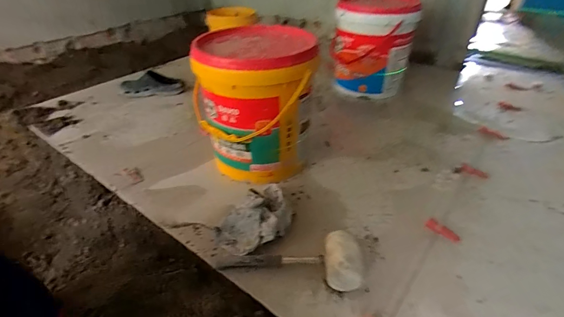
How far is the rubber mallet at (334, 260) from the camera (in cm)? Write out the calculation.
Edge pixels: (217, 258), (362, 284)
Real size parallel to the image plane ≈ 29.7 cm
Size in the image = √((362 - 217)² + (284 - 258)²) = 147 px
Focal length ≈ 330 px
Depth = focal length × real size / size in the image = 330 × 29.7 / 147 = 66.7 cm
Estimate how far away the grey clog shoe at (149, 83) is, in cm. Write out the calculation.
Edge pixels: (120, 85), (184, 81)
Real size parallel to the image plane ≈ 26.6 cm
Size in the image = √((184 - 120)² + (85 - 81)²) = 64 px
Depth = focal length × real size / size in the image = 330 × 26.6 / 64 = 137.2 cm
